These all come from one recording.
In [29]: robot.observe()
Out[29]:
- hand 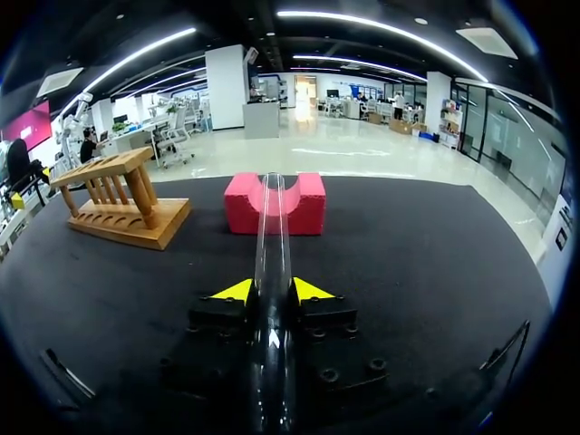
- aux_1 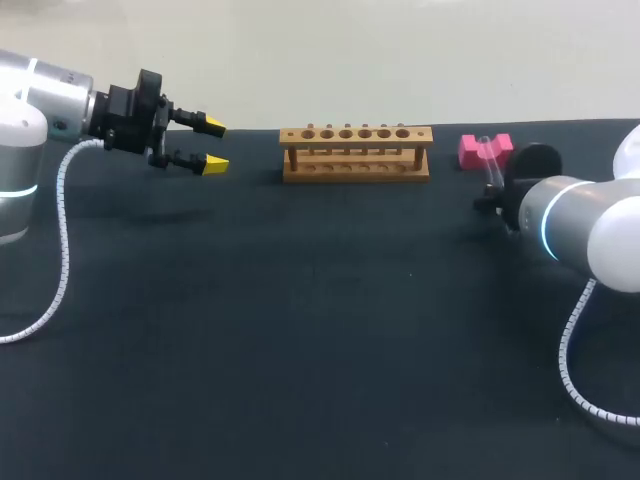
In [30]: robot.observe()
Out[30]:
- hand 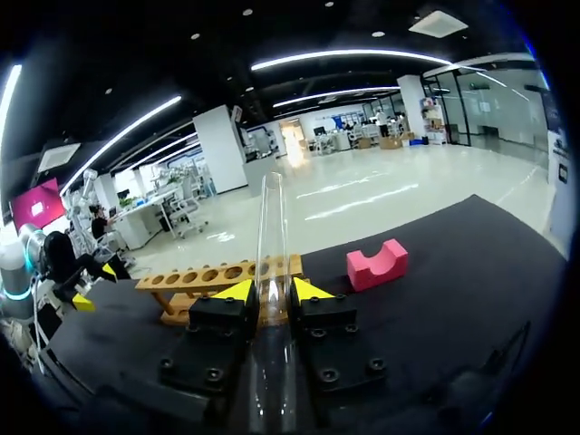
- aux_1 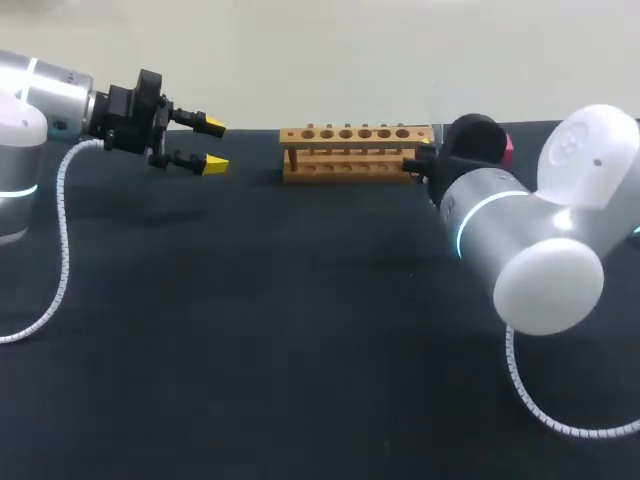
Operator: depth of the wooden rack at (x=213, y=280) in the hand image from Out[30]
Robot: 0.19 m
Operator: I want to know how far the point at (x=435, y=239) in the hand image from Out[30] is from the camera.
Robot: 0.25 m
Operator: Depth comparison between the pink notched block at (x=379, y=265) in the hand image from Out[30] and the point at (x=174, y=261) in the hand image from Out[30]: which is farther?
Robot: the point at (x=174, y=261) in the hand image from Out[30]
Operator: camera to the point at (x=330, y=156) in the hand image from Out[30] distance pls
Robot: 5.50 m
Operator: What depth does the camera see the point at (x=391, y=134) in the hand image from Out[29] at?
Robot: 4.12 m
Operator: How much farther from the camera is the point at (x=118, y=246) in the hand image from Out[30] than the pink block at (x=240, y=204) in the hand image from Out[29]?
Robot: 2.69 m
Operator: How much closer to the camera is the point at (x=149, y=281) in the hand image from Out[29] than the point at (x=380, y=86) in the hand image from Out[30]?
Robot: 4.55 m
